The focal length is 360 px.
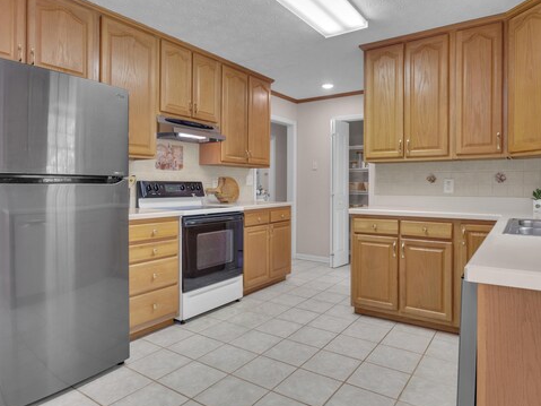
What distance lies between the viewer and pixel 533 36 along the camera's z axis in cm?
247

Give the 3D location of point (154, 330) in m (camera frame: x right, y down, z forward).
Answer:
(-0.89, 0.97, 2.83)

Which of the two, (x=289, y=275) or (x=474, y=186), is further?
(x=289, y=275)

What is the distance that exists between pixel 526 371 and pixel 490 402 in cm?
13

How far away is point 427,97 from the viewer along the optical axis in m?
3.02

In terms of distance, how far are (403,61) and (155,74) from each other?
2.14 m

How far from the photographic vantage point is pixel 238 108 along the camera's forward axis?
393 centimetres

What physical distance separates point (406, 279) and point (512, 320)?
1997mm

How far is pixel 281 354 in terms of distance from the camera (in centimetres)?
242

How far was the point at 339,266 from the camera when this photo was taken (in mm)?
5026

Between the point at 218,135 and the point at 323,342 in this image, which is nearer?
the point at 323,342

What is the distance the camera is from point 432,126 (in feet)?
9.89

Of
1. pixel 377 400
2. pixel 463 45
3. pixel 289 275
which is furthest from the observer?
pixel 289 275

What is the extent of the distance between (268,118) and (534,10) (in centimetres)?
270

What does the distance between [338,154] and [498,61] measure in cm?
234

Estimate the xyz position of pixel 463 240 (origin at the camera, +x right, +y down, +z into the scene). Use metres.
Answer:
(1.42, 0.27, 2.64)

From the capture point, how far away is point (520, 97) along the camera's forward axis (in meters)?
2.58

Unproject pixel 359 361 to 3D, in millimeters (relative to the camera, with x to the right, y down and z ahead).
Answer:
(568, 1003, 2320)

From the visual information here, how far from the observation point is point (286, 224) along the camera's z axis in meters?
4.20

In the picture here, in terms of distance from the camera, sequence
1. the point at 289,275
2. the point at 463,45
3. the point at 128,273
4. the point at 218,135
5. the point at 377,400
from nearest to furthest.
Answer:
the point at 377,400, the point at 128,273, the point at 463,45, the point at 218,135, the point at 289,275

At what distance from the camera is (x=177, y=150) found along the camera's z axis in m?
3.64

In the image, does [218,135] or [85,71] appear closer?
[85,71]

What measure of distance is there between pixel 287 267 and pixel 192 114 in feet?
6.63
